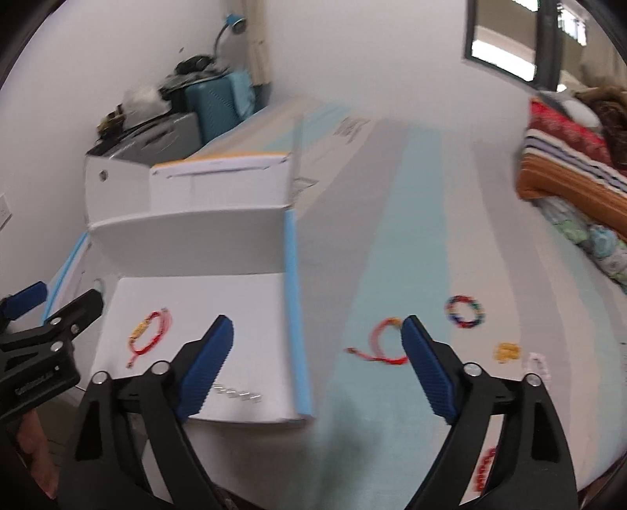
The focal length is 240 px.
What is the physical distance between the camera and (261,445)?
19.7 centimetres

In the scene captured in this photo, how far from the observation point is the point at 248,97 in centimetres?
97.3

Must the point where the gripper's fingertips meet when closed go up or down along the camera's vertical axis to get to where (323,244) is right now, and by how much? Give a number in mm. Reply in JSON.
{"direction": "up", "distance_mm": 57}

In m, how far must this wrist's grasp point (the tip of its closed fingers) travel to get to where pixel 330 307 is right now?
0.20

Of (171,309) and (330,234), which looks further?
(330,234)

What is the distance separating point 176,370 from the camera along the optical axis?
2.61 inches

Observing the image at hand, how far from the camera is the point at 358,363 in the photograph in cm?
26.9

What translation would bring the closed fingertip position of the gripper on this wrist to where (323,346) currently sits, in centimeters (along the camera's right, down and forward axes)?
(0.3, 7.6, 15.6)

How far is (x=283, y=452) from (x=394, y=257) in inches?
13.32

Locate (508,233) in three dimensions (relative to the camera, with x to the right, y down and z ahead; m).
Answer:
(0.498, -0.059, 0.492)

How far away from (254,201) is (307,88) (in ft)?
3.03

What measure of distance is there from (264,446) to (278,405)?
0.05 meters

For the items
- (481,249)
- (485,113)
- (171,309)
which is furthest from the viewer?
(485,113)

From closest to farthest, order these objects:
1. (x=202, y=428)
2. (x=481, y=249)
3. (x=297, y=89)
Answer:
(x=202, y=428) → (x=481, y=249) → (x=297, y=89)

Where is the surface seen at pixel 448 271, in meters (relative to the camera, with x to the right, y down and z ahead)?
(0.228, 0.027, 0.383)

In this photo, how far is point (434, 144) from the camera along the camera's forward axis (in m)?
0.84

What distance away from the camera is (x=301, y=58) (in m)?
0.92

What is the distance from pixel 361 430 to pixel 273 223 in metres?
0.27

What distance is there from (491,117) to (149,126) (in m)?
1.47

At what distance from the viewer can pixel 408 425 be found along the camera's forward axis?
0.21 meters

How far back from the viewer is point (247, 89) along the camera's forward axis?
3.100ft

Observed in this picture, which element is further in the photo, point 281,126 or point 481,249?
point 281,126

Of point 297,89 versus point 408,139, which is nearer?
point 408,139

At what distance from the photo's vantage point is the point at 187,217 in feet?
0.90

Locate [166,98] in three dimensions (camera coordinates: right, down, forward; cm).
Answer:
(-62.8, -64.4, 68.4)

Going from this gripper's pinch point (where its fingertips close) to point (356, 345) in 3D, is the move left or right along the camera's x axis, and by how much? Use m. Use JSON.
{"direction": "right", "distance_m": 0.045}

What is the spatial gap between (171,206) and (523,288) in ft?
2.55
